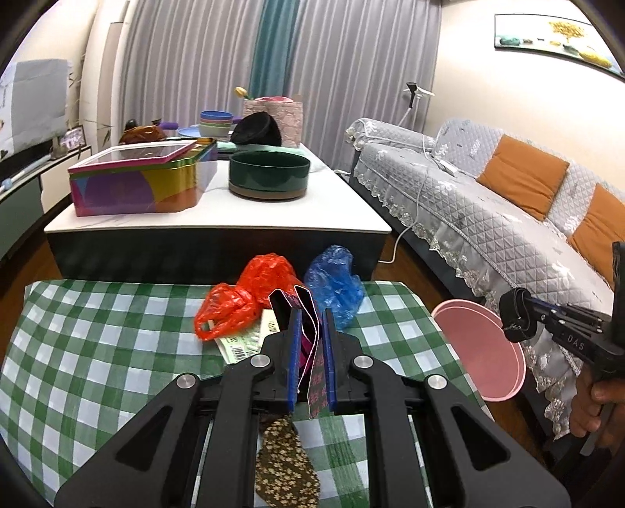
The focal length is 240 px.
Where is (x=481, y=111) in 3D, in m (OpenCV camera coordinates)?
(1.290, -1.099, 1.250)

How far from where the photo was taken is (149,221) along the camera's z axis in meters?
0.270

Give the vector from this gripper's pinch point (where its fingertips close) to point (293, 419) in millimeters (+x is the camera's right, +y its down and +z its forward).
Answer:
(-19, 128, 67)

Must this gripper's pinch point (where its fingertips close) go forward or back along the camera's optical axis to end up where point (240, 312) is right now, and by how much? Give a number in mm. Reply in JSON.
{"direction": "forward", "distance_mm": 126}

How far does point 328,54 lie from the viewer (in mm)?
1562

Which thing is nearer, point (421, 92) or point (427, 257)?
point (427, 257)

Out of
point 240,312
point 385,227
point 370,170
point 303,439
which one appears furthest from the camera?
point 370,170

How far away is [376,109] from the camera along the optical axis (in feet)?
6.368

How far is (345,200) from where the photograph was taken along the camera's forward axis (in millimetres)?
431

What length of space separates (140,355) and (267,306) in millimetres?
174

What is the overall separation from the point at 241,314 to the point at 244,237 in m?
0.101

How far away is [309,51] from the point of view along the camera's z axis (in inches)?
59.95

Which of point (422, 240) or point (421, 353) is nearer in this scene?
point (421, 353)

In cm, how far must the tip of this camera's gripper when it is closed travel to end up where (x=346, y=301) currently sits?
17.8

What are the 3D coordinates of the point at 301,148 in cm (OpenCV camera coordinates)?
(-4.3, -41.9, 88.2)

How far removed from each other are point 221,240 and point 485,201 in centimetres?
91.7

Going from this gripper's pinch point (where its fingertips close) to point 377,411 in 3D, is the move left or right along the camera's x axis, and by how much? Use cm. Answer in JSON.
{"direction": "right", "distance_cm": 1.8}

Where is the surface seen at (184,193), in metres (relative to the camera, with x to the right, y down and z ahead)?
(-0.179, -0.087, 0.296)

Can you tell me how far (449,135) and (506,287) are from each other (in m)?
1.493

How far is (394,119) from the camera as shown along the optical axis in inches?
79.06

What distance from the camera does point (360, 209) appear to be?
1.324 ft

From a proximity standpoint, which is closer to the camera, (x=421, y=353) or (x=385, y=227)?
(x=421, y=353)

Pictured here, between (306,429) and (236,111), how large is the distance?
85.86 inches

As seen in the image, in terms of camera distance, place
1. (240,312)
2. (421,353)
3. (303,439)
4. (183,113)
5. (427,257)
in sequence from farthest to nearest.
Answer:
(183,113), (427,257), (421,353), (240,312), (303,439)

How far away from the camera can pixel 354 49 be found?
5.094 feet

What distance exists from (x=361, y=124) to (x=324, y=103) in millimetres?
574

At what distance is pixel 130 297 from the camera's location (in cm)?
27.3
